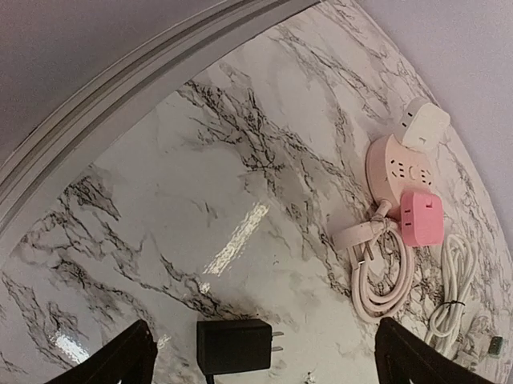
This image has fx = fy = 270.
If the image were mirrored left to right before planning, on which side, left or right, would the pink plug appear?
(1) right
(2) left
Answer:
(2) left
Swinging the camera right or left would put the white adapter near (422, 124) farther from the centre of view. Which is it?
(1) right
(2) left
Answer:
(2) left
